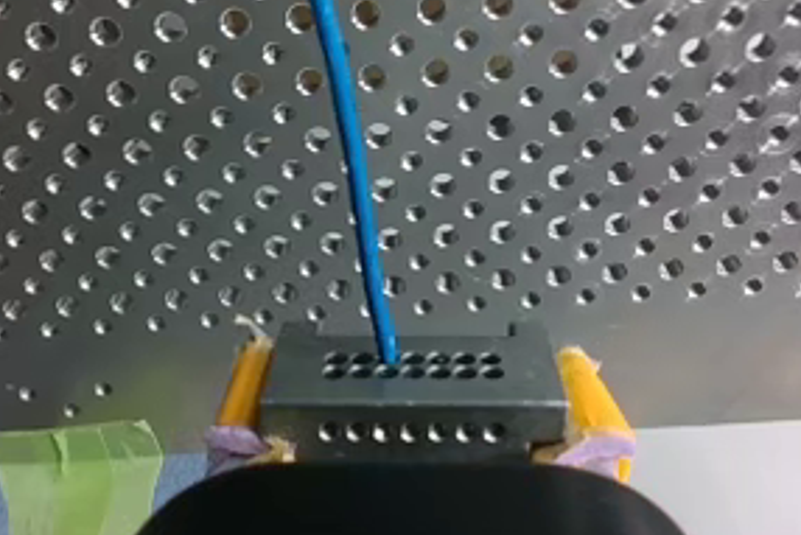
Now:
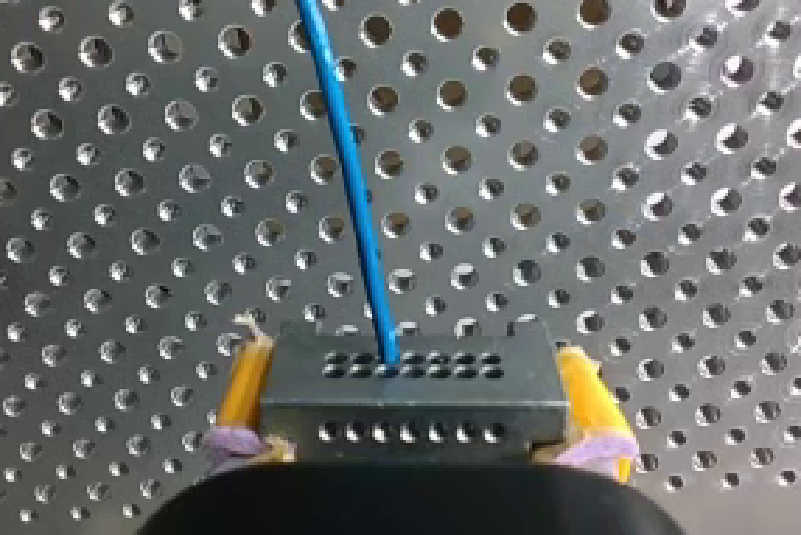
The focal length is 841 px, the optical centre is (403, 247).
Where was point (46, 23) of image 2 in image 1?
out of view
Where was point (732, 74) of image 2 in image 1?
out of view
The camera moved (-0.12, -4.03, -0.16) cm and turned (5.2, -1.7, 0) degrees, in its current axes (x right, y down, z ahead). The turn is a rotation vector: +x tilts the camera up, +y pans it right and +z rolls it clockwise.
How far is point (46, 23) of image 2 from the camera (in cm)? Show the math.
In image 1: out of view, so can't triangulate
Depth by eye ≈ 23.7 cm
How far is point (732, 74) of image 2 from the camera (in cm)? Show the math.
In image 1: out of view, so can't triangulate
Depth by eye ≈ 24.3 cm
